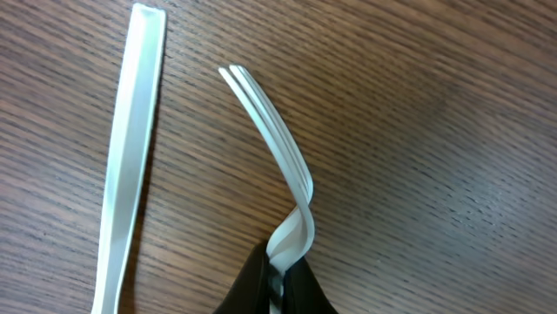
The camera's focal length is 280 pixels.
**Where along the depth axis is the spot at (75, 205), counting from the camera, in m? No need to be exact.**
about 0.09 m

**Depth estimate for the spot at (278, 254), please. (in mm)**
about 93 mm

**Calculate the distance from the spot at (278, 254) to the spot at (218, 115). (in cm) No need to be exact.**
about 5 cm

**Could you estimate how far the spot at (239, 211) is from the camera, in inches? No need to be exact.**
about 4 in

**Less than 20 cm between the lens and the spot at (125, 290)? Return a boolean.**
true

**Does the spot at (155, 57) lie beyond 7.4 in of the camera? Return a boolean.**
false

